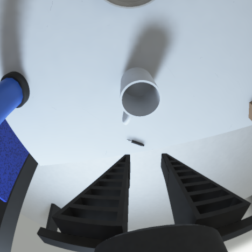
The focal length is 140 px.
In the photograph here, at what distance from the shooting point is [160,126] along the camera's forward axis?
34.8 centimetres

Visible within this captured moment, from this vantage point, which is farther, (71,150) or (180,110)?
(71,150)

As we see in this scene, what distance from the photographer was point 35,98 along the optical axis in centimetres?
28.9

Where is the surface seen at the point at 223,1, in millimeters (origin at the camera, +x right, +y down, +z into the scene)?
(192, -254, 161)

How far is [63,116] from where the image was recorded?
0.32 m

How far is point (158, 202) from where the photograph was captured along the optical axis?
2222 millimetres

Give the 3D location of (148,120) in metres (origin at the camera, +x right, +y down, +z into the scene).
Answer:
(0.054, -0.013, 0.336)

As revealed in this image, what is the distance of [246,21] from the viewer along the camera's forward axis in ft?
0.58

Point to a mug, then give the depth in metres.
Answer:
(138,94), 0.292 metres

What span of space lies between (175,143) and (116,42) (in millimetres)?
298

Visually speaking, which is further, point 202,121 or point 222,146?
point 222,146

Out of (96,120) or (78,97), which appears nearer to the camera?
(78,97)

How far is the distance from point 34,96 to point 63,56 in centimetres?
12.3

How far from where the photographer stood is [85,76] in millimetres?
268

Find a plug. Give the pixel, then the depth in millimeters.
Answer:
[136, 143], 368 millimeters

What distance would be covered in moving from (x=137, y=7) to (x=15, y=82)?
28.0 cm

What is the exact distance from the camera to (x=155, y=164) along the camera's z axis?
60.69 inches

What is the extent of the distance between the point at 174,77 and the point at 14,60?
1.173 feet

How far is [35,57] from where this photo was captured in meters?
0.23
